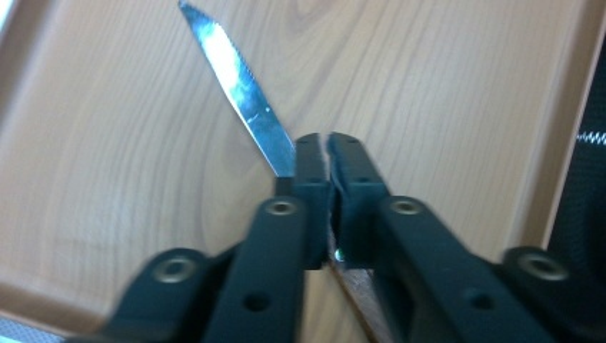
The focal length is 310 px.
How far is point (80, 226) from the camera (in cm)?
14.4
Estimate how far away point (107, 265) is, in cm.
14.3
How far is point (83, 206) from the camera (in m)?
0.145
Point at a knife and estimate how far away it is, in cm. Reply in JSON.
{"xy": [239, 89], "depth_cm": 15.2}
